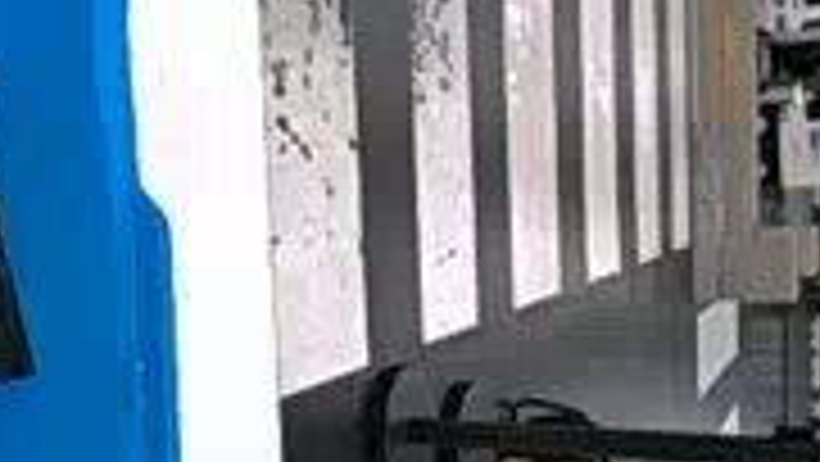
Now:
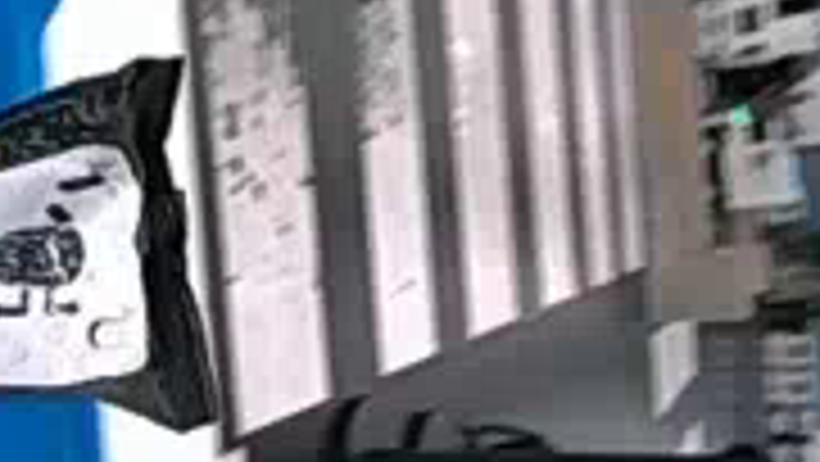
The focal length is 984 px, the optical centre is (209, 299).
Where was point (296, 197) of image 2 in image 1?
[346, 159]
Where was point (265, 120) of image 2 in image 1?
[312, 79]
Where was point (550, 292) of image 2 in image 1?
[595, 266]
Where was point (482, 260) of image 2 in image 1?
[528, 232]
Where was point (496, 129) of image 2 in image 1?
[547, 97]
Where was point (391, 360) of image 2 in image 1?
[432, 329]
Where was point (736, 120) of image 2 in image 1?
[795, 96]
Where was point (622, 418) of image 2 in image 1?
[662, 398]
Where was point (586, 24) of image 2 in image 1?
out of view
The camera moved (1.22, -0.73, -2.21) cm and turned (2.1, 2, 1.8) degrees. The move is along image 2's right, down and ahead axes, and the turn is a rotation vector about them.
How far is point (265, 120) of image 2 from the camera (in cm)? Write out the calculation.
Same point in image 1: (312, 79)
Lens distortion: small
Without the rotation = (312, 79) rotated by (-2.1, -2, -1.8) degrees = (270, 115)
Parallax in x = 270 − 265 = 5 px, too small to triangulate
Estimated depth ≈ 207.2 cm
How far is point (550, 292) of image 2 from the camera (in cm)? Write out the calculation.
Same point in image 1: (595, 266)
Lens distortion: small
Without the rotation = (595, 266) rotated by (-2.1, -2, -1.8) degrees = (555, 291)
Parallax in x = 555 − 550 = 5 px, too small to triangulate
Estimated depth ≈ 403.9 cm
